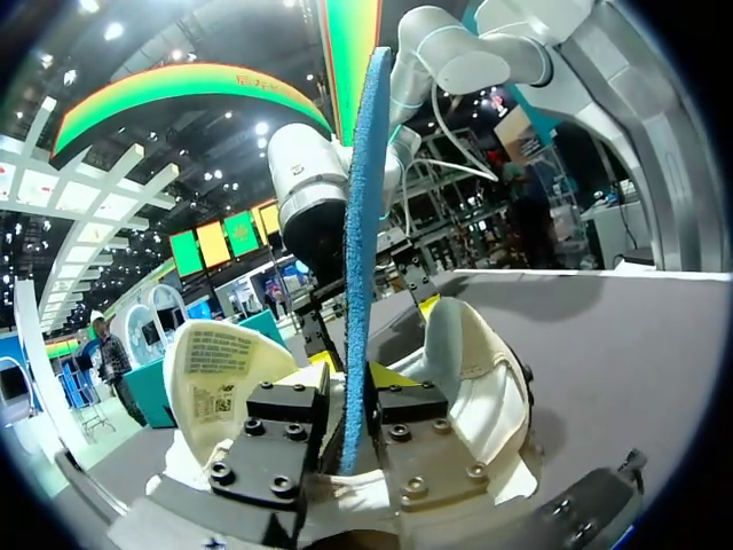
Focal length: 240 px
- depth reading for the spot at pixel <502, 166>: 227cm
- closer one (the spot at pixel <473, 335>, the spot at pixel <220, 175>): the spot at pixel <473, 335>
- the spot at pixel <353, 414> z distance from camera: 8cm
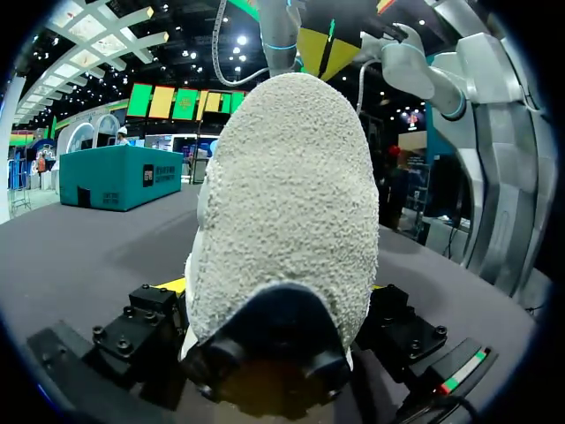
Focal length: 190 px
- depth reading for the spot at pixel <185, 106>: 433cm
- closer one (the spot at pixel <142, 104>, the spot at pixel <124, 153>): the spot at pixel <124, 153>
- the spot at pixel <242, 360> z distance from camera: 4cm
